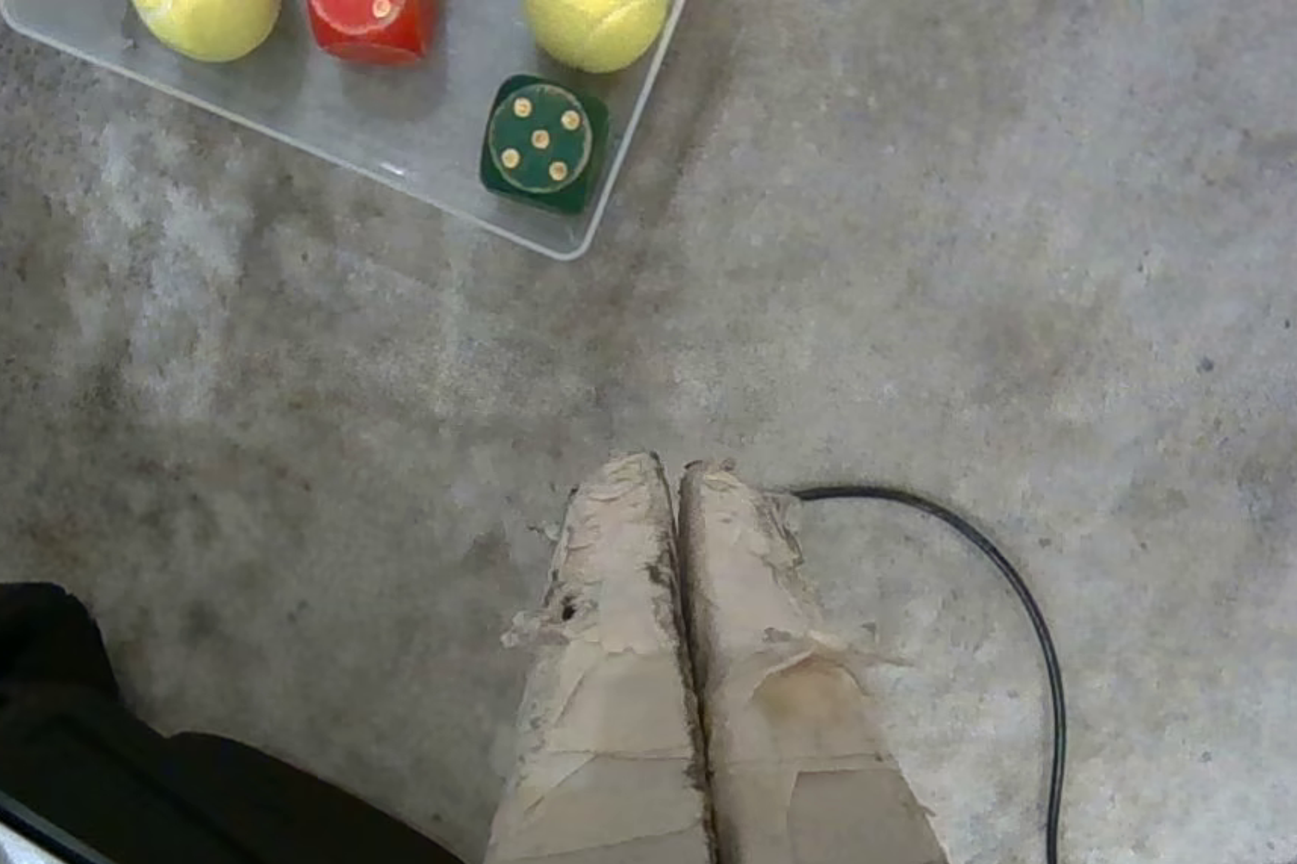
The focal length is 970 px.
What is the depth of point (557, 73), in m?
0.455
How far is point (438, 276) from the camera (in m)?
0.489
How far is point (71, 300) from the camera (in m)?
0.500
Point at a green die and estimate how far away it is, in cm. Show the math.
Position in the image: (547, 133)
Opposite edges: (486, 125), (602, 161)
Size in pixels = √((602 − 486)² + (161 − 125)²) = 121 px
Actual size ≈ 5.3 cm
Distance = focal length × actual size / size in pixels = 970 × 5.3 / 121 = 42.5 cm
